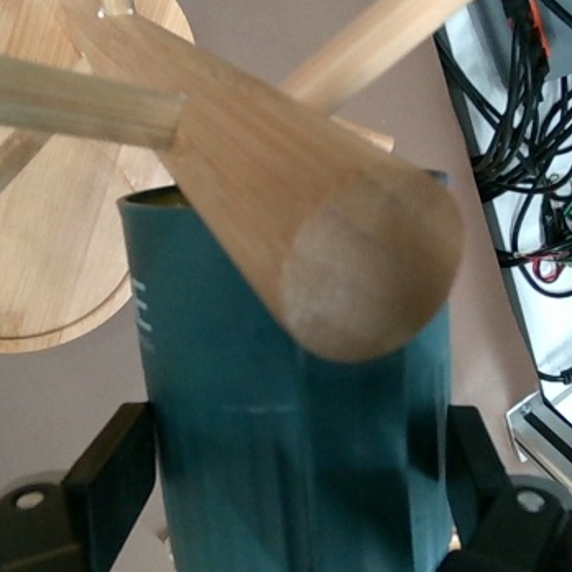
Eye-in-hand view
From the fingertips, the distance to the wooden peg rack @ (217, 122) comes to 3.8 inches.
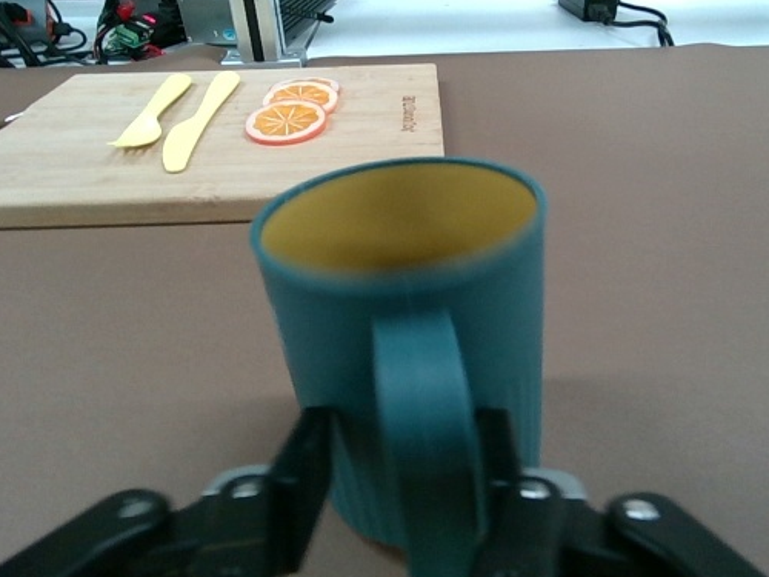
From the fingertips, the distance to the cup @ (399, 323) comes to 1.9 inches.
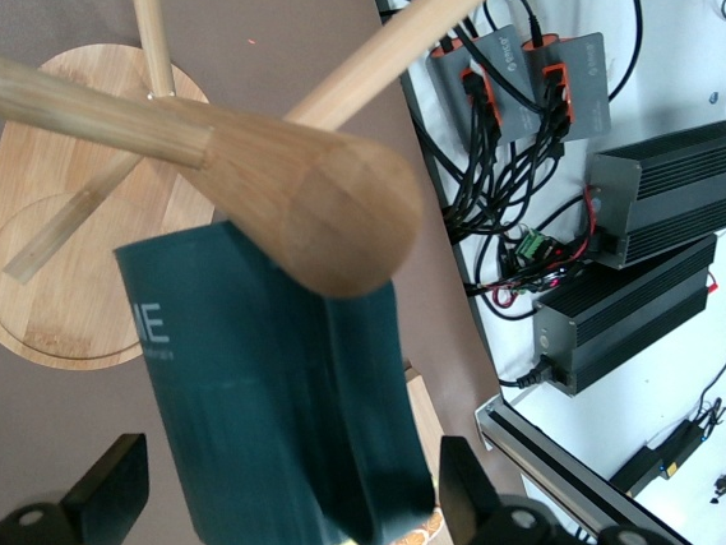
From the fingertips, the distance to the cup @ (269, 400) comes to 2.1 inches.
